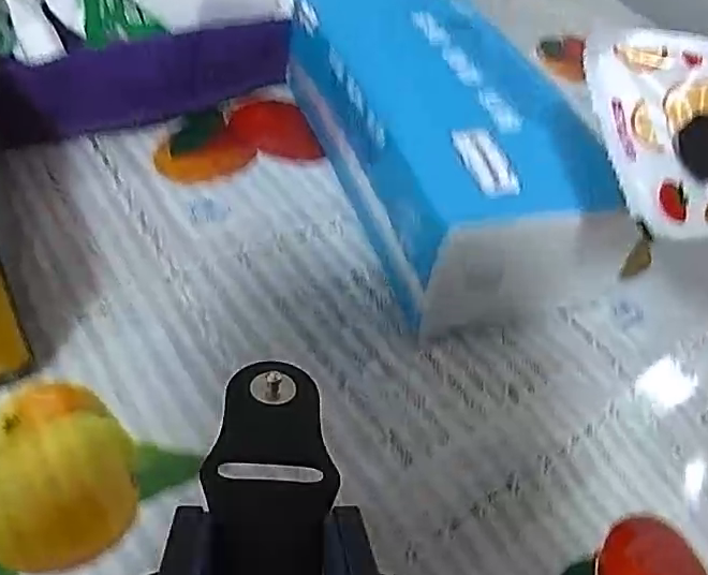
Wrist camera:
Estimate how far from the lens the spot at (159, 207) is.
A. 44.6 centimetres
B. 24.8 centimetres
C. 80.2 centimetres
B

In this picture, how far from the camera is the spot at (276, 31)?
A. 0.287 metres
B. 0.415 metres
A

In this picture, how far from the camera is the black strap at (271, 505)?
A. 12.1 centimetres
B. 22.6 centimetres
A

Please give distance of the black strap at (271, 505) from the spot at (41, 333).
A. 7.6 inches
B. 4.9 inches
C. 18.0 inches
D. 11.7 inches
B

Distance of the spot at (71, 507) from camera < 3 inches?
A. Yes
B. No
B

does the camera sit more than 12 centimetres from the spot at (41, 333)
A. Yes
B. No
A

